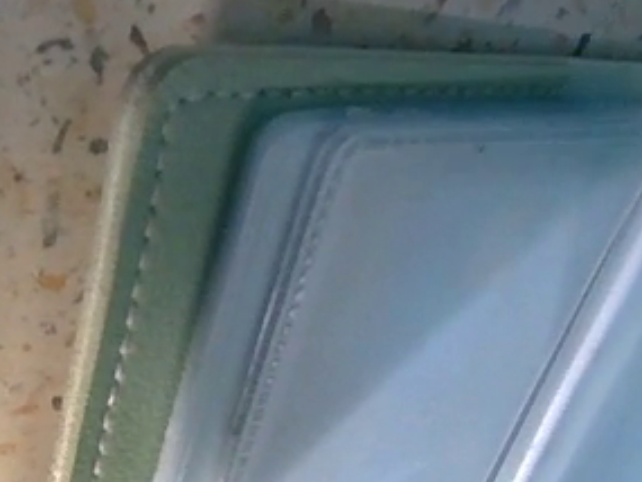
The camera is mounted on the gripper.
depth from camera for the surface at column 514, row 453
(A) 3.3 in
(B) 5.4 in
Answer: B
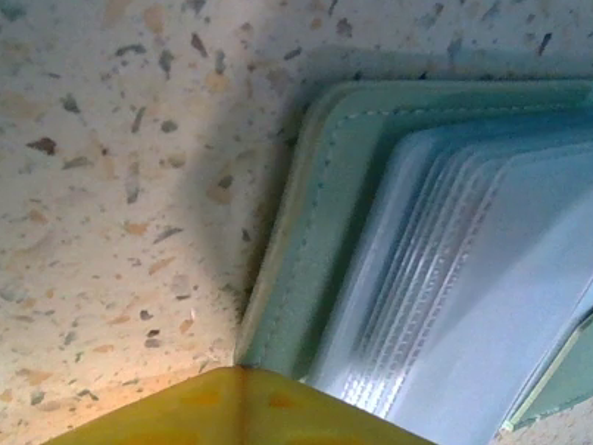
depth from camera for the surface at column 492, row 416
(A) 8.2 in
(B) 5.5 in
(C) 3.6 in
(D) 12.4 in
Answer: B
